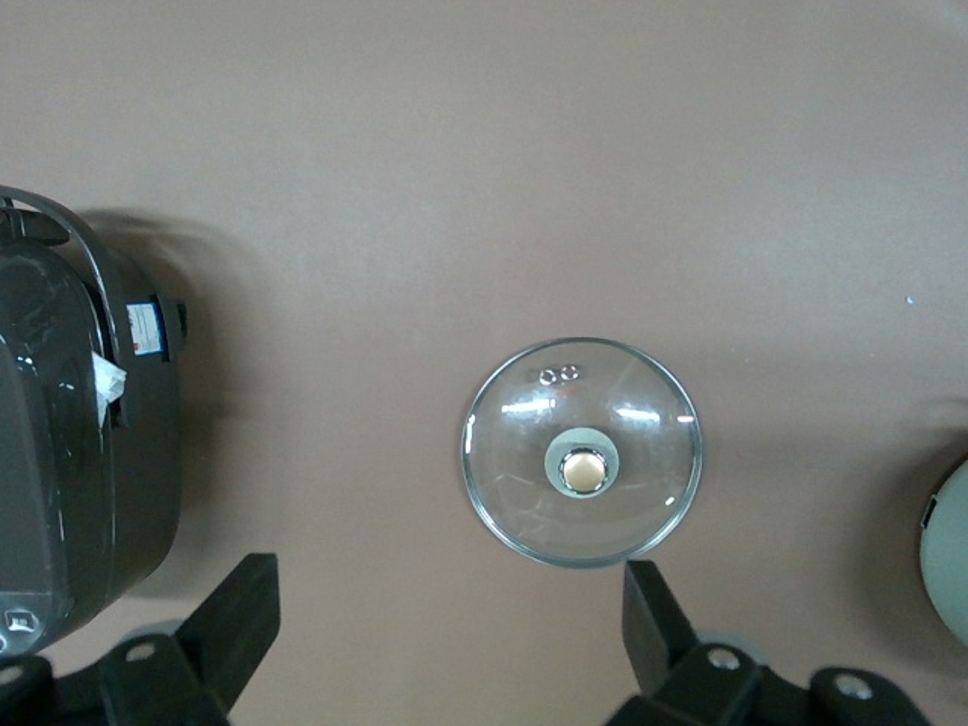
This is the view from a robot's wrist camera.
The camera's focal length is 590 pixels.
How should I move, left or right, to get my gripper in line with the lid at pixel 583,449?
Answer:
right
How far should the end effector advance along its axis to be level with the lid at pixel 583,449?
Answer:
about 38.3 cm
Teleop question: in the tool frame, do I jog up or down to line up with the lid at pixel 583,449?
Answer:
down
